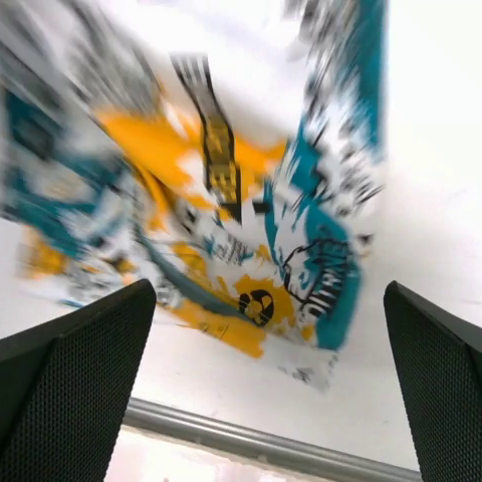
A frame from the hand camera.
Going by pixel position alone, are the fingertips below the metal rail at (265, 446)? No
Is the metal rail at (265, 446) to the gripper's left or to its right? Left
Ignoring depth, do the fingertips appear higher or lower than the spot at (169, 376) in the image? Higher
